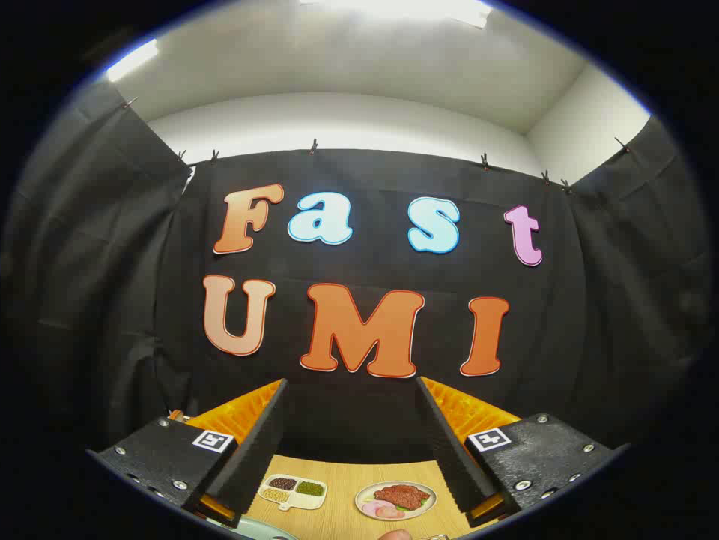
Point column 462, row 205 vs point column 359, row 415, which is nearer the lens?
point column 359, row 415
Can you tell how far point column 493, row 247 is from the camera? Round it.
roughly 32 inches
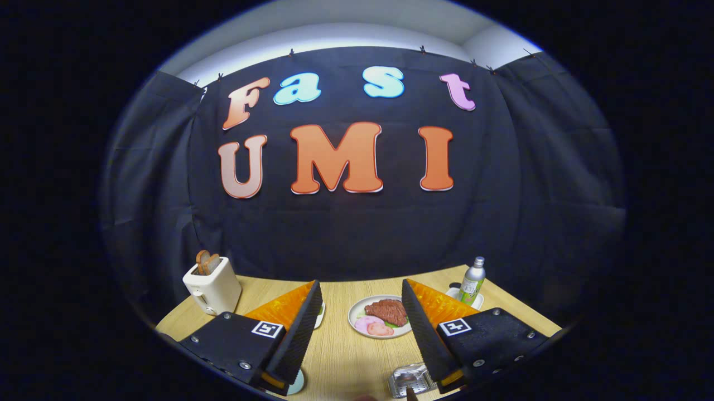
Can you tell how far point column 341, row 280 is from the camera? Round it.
roughly 31 inches
